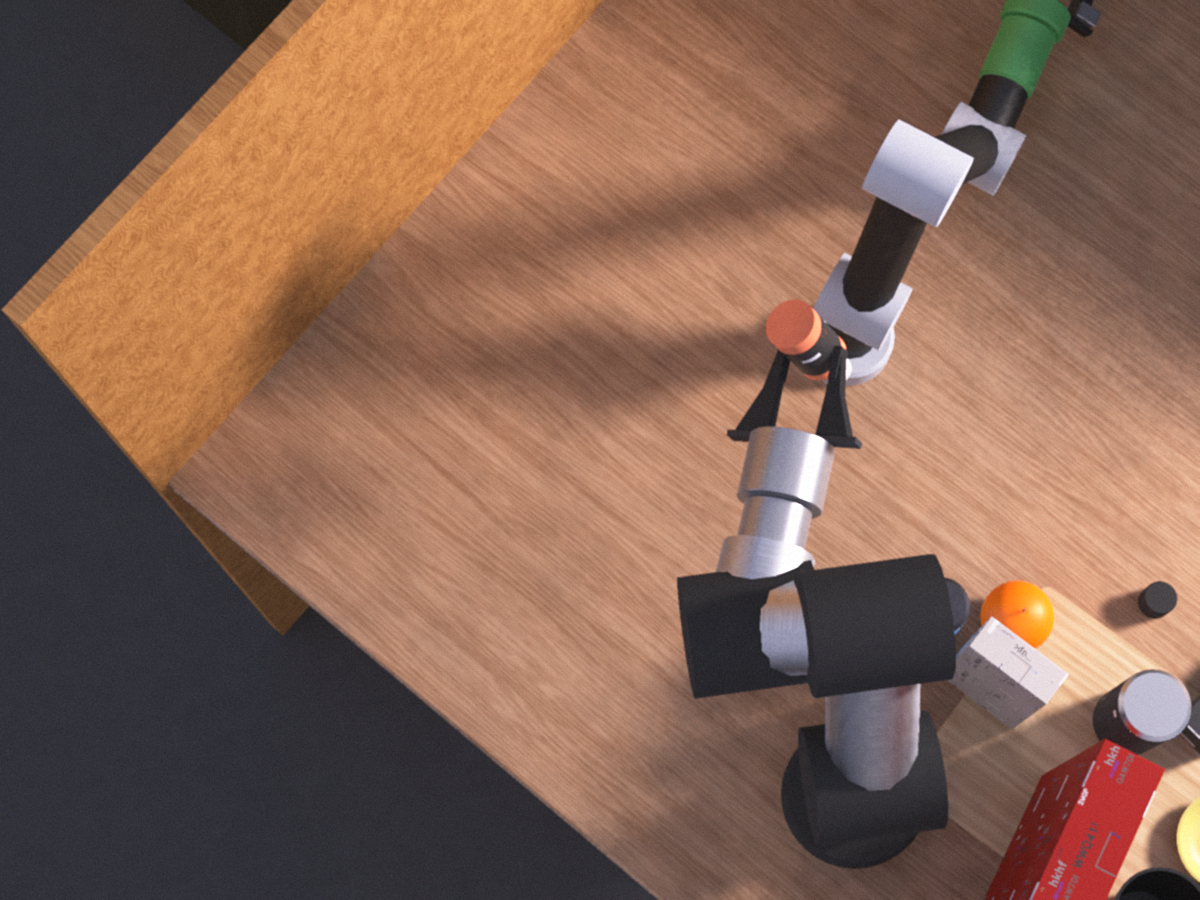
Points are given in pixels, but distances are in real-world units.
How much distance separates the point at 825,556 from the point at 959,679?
0.179 metres

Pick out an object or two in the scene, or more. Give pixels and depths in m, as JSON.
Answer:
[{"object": "can", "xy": [1143, 711], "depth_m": 2.038}, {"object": "bottle", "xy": [804, 338], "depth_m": 1.930}]

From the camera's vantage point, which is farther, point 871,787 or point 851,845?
point 851,845

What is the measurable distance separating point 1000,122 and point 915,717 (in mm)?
643

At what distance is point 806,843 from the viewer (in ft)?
6.888

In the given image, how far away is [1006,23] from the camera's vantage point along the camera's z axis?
2.239 metres

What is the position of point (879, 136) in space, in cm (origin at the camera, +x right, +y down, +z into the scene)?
(28.6, -32.1, 231.0)

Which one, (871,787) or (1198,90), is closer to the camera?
(871,787)

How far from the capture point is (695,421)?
223.6 centimetres

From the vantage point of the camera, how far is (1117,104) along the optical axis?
231.7 centimetres

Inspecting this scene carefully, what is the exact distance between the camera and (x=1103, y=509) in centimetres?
221.2

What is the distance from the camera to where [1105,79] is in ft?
7.624

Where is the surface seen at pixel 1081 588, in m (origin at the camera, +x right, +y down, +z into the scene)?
(0.468, 0.135, 2.192)

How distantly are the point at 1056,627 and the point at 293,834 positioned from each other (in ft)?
3.978

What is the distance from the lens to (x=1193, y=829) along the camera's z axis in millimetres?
2128

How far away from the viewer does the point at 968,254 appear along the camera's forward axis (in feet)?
7.473

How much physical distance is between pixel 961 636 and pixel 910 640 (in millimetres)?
402

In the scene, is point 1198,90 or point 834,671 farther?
point 1198,90
